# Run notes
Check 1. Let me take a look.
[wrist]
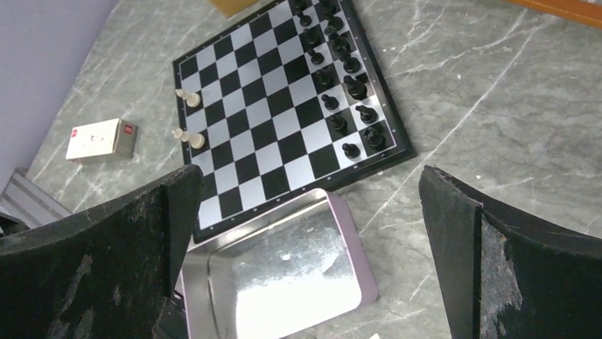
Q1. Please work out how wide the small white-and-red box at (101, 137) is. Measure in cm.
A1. 6.2

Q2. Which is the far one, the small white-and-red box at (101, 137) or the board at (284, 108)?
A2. small white-and-red box

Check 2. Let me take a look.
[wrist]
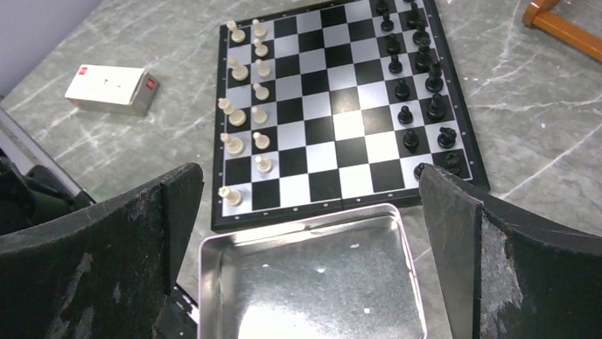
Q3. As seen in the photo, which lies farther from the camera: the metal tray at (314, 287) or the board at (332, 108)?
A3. board

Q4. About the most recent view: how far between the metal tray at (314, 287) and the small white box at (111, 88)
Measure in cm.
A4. 35.9

